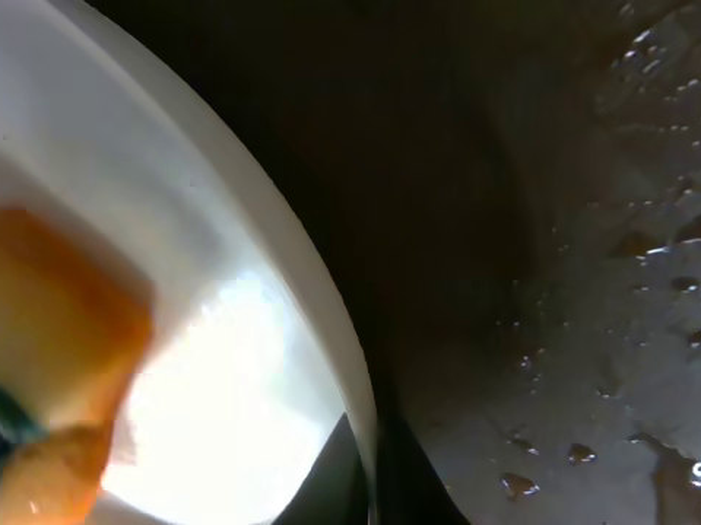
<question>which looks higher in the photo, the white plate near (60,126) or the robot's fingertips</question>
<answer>The white plate near (60,126).</answer>
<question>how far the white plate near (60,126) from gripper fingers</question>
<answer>88 millimetres.</answer>
